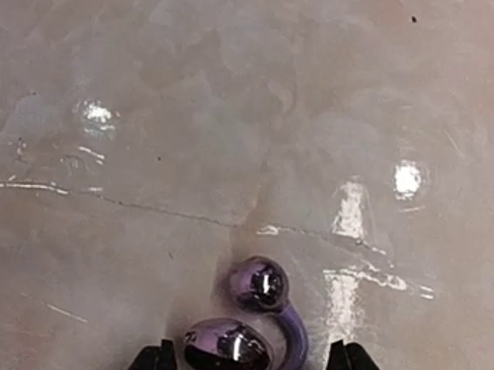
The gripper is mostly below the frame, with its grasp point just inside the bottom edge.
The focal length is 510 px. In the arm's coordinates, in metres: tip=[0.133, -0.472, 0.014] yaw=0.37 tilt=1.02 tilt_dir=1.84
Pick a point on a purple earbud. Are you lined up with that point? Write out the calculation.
Purple earbud: pixel (220, 344)
Where the gripper would land if lowered straight down: (251, 366)
Error right in the image ≈ -0.007 m
Error up in the image ≈ 0.005 m
Image right, in the arm's axes = (cos(yaw), sin(yaw)) = (cos(0.37), sin(0.37)) = (0.932, 0.362)
Image up, in the arm's axes = (-sin(yaw), cos(yaw)) = (-0.362, 0.932)
Move = error right × image right + error up × image up = -0.007 × (0.932, 0.362) + 0.005 × (-0.362, 0.932) = (-0.008, 0.002) m
Goal = tip + move = (0.133, -0.472) + (-0.008, 0.002) = (0.125, -0.470) m
Distance to move = √((-0.008)² + 0.002²) = 0.008 m
Lined up (within 0.02 m)? 0.008 < 0.02, so yes
